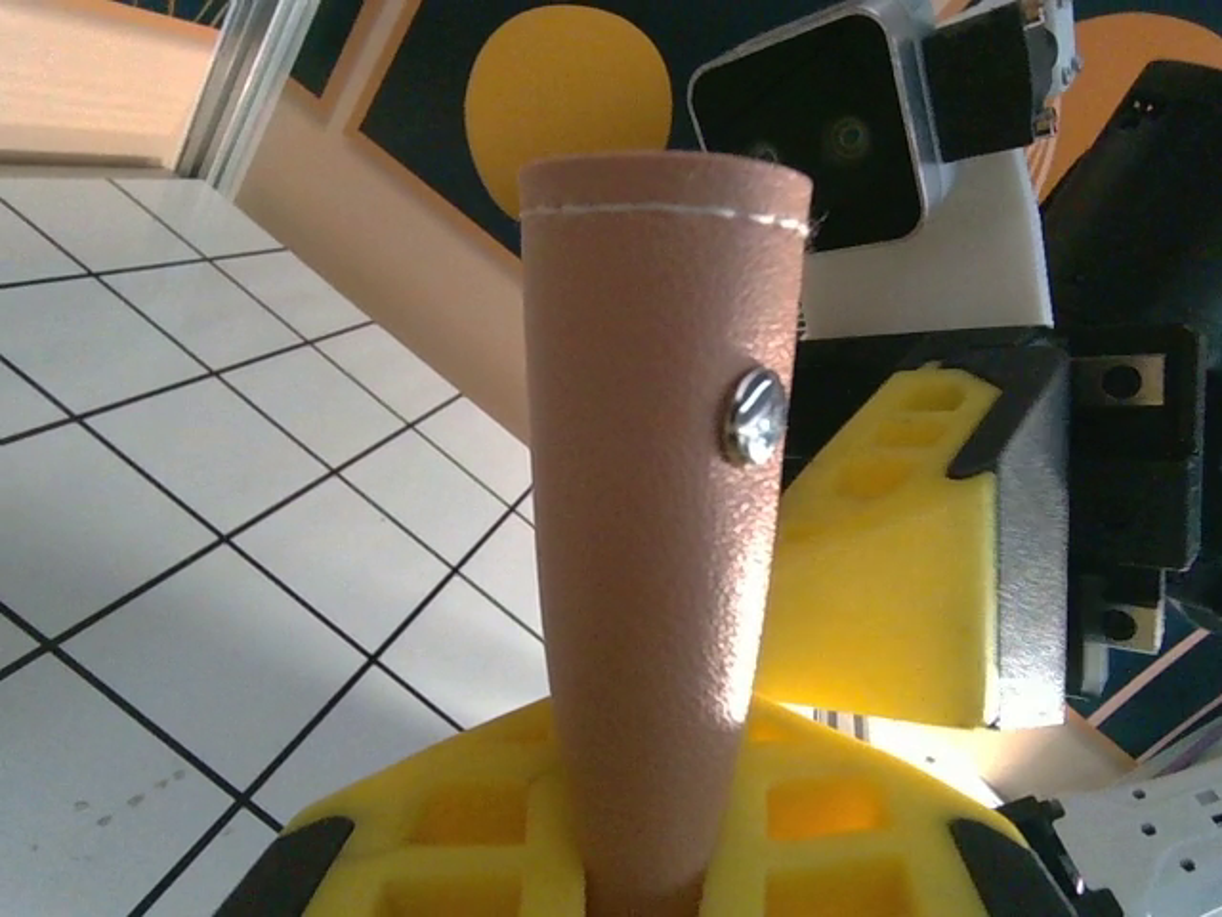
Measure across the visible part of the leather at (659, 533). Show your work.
True span ≈ 1.7 cm
Edge pixels: (537, 533), (774, 533)
Apparent span = 774 - 537 = 237 px
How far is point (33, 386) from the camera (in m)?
0.39
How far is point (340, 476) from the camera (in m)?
0.49
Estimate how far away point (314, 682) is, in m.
0.36
